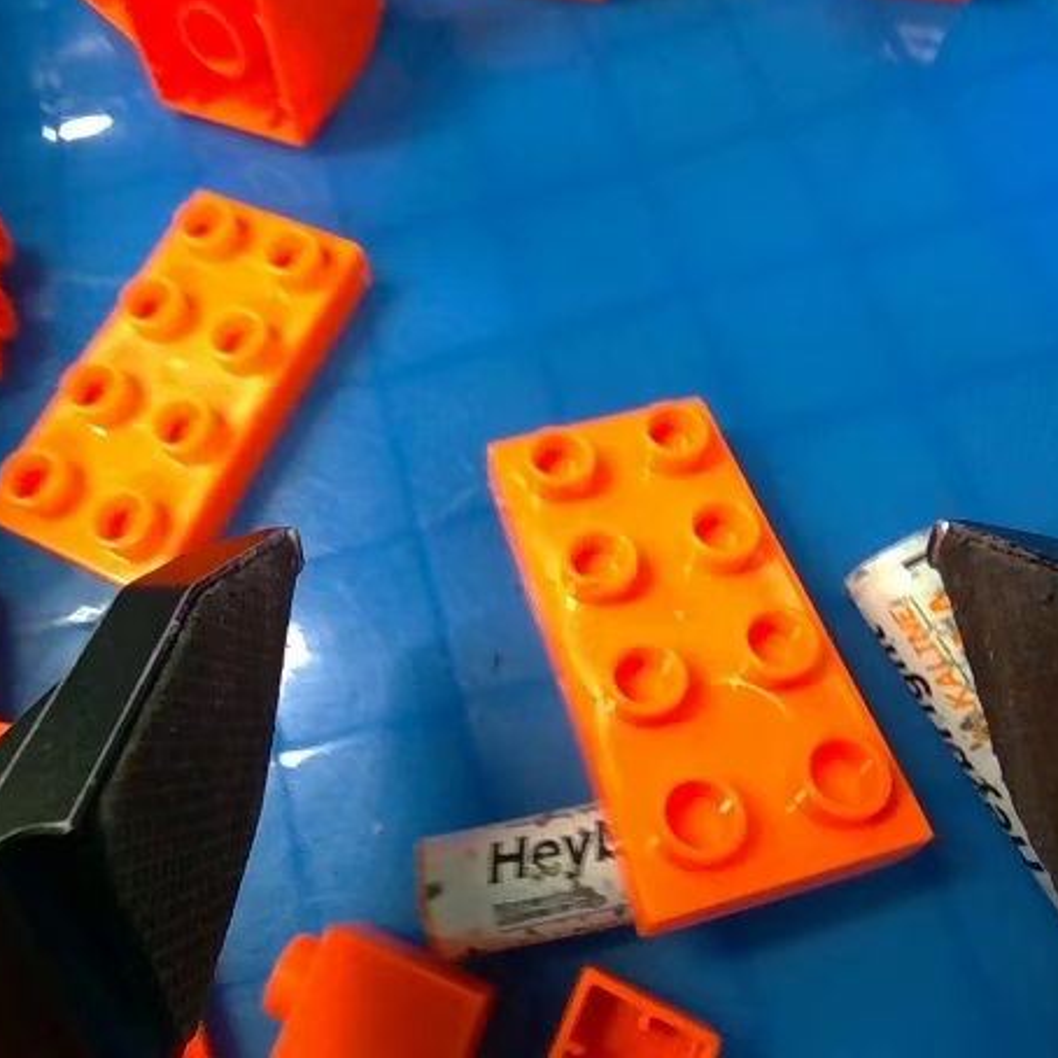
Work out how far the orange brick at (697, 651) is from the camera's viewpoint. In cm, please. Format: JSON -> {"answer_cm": 11}
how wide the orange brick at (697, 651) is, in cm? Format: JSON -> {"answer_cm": 3}
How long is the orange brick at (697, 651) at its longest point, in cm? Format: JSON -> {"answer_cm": 6}
